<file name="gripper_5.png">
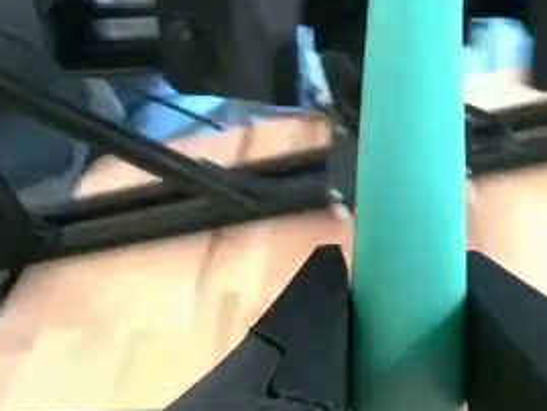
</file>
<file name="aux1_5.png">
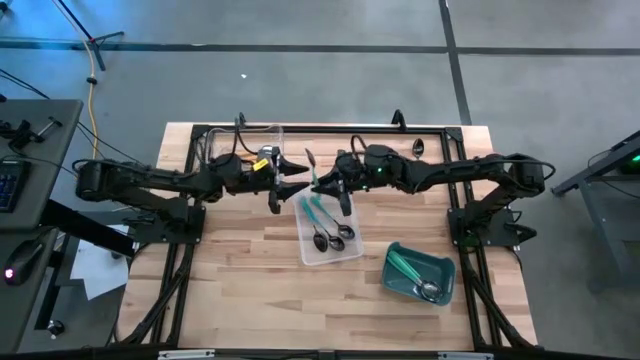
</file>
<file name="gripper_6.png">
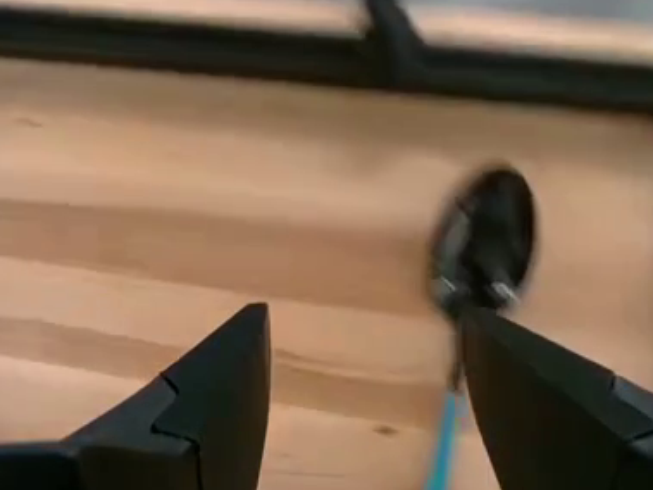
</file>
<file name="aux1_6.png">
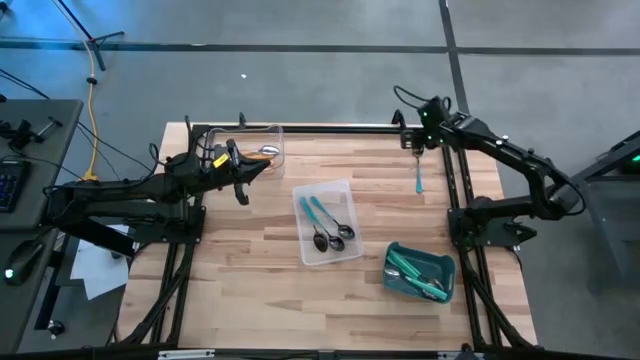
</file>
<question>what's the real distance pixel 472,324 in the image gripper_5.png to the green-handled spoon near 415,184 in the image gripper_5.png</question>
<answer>2.0 cm</answer>
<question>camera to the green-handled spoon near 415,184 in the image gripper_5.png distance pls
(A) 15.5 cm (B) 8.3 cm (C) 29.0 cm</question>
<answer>B</answer>
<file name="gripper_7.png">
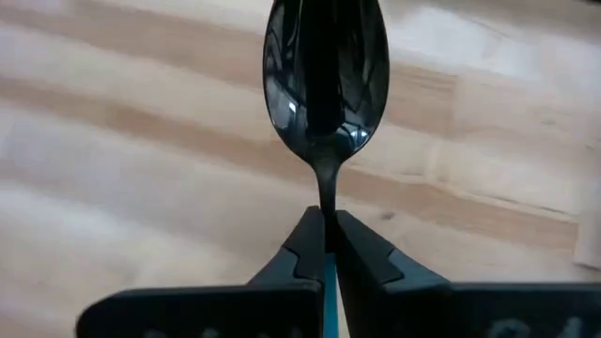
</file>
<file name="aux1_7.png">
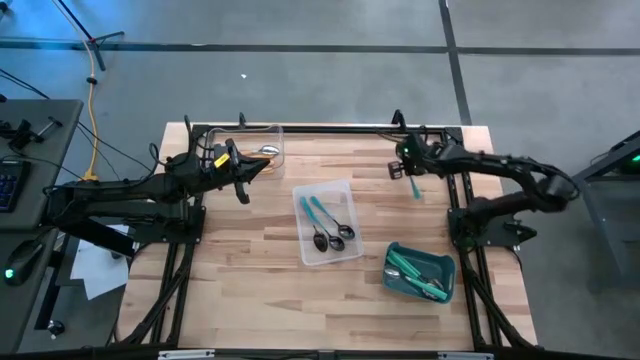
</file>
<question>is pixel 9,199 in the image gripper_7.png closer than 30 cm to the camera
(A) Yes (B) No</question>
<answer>A</answer>
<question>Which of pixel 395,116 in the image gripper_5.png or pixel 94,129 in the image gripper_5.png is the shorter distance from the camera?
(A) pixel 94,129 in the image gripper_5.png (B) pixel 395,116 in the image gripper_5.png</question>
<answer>B</answer>
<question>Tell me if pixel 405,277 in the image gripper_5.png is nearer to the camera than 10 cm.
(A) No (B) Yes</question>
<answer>B</answer>
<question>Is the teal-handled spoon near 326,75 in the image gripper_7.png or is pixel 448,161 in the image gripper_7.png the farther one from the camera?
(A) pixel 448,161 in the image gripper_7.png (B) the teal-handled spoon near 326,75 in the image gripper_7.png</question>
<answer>A</answer>
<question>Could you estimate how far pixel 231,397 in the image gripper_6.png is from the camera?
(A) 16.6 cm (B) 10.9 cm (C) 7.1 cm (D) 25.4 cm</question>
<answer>C</answer>
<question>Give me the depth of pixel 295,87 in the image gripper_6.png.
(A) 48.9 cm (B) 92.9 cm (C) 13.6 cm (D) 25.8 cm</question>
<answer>D</answer>
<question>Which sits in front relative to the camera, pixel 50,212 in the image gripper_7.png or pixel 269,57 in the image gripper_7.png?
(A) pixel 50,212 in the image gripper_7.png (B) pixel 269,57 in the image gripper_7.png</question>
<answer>B</answer>
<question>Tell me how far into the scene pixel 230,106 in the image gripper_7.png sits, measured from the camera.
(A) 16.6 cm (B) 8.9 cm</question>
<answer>A</answer>
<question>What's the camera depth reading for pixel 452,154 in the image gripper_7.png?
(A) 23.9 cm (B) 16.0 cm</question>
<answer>B</answer>
